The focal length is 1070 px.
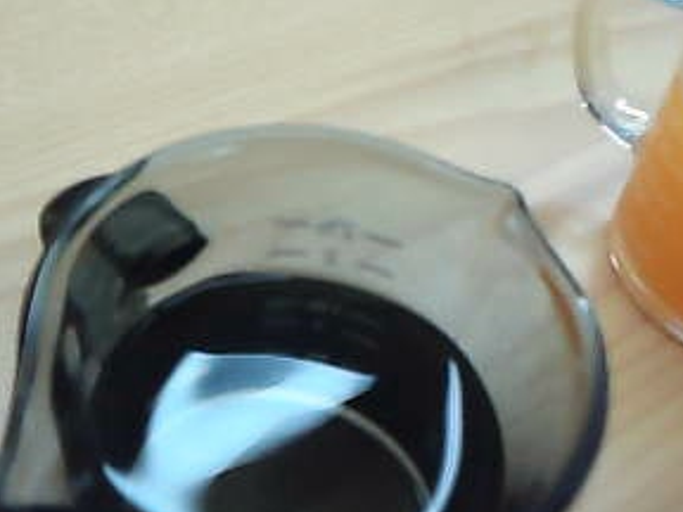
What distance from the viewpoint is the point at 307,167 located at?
131 mm

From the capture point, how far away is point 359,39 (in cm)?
24.6

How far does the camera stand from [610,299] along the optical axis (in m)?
0.202

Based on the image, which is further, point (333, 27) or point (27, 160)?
point (333, 27)

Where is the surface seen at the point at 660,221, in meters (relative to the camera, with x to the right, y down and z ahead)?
(0.055, -0.006, 0.188)

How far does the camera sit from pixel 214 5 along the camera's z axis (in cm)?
24.6

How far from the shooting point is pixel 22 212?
0.642ft

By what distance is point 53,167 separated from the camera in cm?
20.4

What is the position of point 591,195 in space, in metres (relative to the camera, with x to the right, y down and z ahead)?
(0.051, -0.012, 0.221)

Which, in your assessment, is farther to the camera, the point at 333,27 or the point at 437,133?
the point at 333,27

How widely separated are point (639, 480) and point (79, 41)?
144mm

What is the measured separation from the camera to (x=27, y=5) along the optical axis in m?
0.237

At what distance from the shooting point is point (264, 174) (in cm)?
13.1

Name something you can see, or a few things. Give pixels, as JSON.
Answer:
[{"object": "coconut rum", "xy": [297, 444]}]

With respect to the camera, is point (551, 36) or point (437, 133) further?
point (551, 36)

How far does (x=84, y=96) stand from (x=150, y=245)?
0.340 ft

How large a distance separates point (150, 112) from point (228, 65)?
24 millimetres

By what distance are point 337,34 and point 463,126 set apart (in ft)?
0.128
